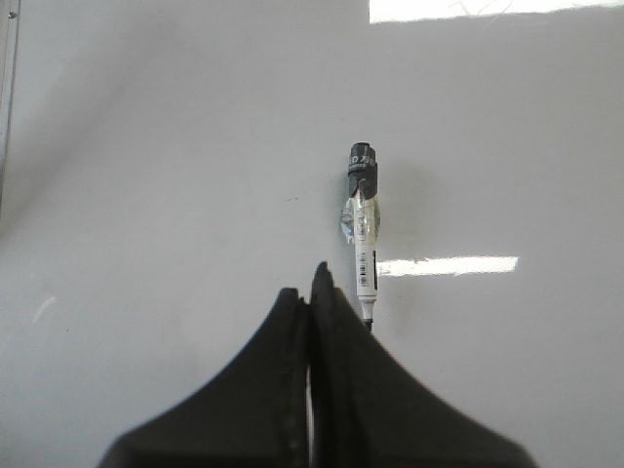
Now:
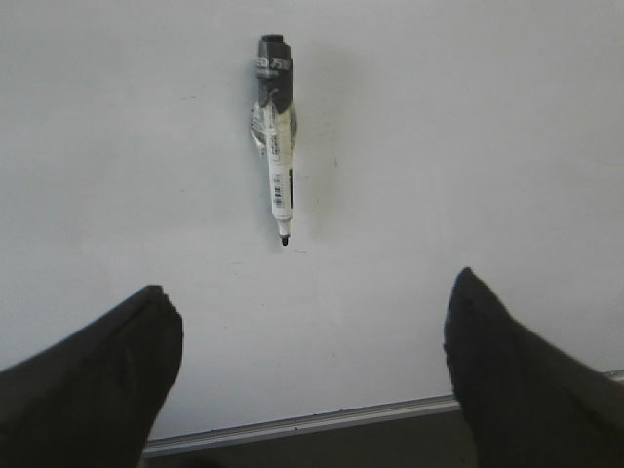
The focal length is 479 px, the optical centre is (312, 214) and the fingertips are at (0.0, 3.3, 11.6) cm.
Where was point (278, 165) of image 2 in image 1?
[363, 245]
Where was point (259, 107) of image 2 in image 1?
[349, 198]
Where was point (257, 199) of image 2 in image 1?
[343, 290]
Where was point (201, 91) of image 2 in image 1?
[303, 194]
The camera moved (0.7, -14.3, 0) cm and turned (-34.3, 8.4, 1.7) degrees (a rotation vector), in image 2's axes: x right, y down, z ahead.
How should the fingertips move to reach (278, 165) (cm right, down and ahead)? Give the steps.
Match in image 1: (363, 245)
Lens distortion: small
Without the rotation = (363, 245) rotated by (34.3, -8.4, -1.7) degrees = (289, -70)
Disparity in y = -70 − 165 = -235 px
Pixels from centre = -70 − 214 = -284 px
Depth = (focal length × move down − pixels from centre × move ahead) / disparity = (479 × (-14.3) − (-284) × 0) / (-235) = (-6849.7 − 0) / (-235) = -6849.7 / (-235) = 29.1 cm
Right of the camera = (x − centre x) × depth / focal length = (278 − 312) × 29.1 / 479 = -2.1 cm
Down from the camera = (y − centre y) × depth / focal length = (165 − 214) × 29.1 / 479 = -3.0 cm
Offset = (right, down, depth) − fingertips = (-2.1, -3.0, 29.1) − (0.0, 3.3, 11.6) = (-2.1, -6.3, 17.5) cm
Would closing now pinch that exact spot? no
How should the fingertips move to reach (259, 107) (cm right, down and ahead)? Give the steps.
Match in image 1: (349, 198)
Lens distortion: small
Without the rotation = (349, 198) rotated by (34.3, -8.4, -1.7) degrees = (271, -137)
Disparity in y = -137 − 107 = -244 px
Pixels from centre = -137 − 214 = -351 px
Depth = (focal length × move down − pixels from centre × move ahead) / disparity = (479 × (-14.3) − (-351) × 0) / (-244) = (-6849.7 − 0) / (-244) = -6849.7 / (-244) = 28.1 cm
Right of the camera = (x − centre x) × depth / focal length = (259 − 312) × 28.1 / 479 = -3.1 cm
Down from the camera = (y − centre y) × depth / focal length = (107 − 214) × 28.1 / 479 = -6.3 cm
Offset = (right, down, depth) − fingertips = (-3.1, -6.3, 28.1) − (0.0, 3.3, 11.6) = (-3.1, -9.6, 16.5) cm
Would closing now pinch that exact spot? no
